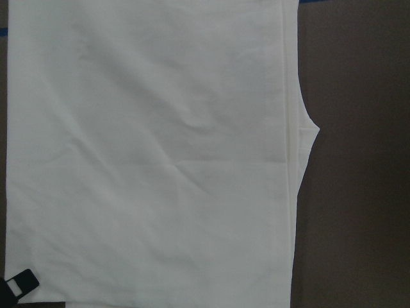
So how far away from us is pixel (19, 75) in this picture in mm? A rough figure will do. 335 millimetres.
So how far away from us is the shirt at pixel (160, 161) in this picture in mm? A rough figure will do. 310 millimetres.
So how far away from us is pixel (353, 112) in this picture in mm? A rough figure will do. 290 millimetres.
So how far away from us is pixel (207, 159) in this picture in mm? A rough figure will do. 304 millimetres.
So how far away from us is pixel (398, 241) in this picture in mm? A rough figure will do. 278 millimetres.
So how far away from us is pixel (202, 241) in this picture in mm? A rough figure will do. 301 millimetres.
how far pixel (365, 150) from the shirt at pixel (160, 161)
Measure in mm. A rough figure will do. 203 millimetres.
